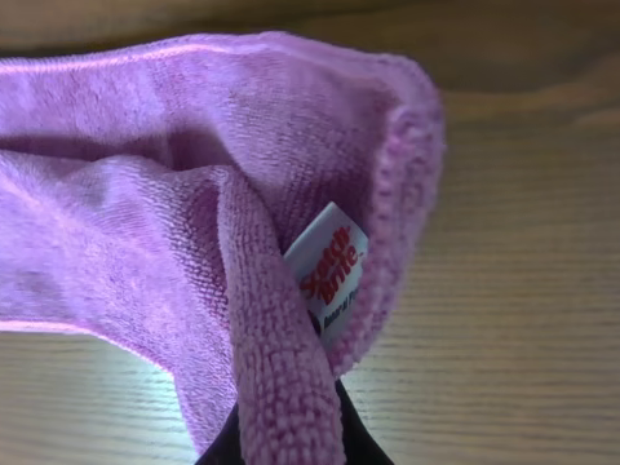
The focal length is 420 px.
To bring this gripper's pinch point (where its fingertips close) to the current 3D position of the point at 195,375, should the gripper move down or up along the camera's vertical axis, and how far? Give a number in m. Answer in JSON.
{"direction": "down", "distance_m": 0.029}

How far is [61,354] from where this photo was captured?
0.207 metres

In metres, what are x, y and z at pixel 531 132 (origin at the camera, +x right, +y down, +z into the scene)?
(0.084, -0.038, 0.164)

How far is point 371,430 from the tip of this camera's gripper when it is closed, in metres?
0.122

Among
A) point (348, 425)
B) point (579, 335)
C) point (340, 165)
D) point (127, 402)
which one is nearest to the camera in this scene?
point (348, 425)

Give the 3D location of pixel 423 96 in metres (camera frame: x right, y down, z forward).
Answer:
(0.039, -0.048, 0.148)

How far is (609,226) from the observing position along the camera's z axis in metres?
0.168

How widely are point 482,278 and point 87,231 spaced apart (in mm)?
169

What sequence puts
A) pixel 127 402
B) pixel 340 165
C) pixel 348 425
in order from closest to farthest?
pixel 348 425
pixel 340 165
pixel 127 402

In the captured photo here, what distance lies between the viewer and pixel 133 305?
185mm

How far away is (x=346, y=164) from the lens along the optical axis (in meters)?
0.153

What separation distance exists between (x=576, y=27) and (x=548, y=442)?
17.0cm

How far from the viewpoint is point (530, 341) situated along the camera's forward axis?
7.11 inches

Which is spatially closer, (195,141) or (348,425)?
(348,425)

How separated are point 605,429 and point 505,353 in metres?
0.054

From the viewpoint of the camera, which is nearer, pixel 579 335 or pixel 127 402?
pixel 579 335

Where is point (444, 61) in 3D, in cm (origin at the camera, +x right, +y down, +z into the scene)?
(5.1, -6.5, 16.1)

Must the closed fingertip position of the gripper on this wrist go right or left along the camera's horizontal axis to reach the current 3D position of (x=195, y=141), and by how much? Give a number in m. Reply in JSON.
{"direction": "left", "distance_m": 0.041}

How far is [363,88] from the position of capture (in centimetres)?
14.8

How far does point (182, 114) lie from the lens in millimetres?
168

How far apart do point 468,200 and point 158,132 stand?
0.426 feet

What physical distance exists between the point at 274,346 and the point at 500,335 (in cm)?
13.6

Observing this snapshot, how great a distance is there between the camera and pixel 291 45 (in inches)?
6.00

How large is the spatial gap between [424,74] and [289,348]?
0.123 metres

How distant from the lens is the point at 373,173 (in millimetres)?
149

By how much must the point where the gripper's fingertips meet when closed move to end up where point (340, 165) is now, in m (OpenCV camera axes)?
(0.016, -0.059, 0.058)
